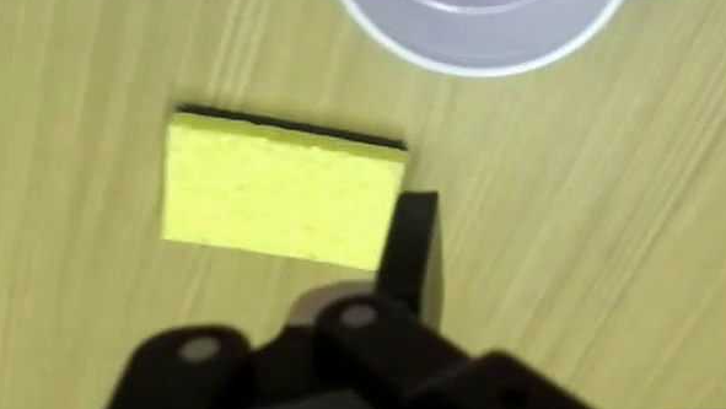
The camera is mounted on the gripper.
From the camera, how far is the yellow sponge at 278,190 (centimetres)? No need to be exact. The yellow sponge at 278,190 sits about 45 cm away.
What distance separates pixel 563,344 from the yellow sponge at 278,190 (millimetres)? Somewhere around 189 mm.
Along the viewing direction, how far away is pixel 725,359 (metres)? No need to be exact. Roughly 0.51 m.
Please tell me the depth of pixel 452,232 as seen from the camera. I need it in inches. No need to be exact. About 19 in.
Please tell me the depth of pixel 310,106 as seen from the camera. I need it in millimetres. 437 mm from the camera.
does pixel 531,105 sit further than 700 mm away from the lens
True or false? False
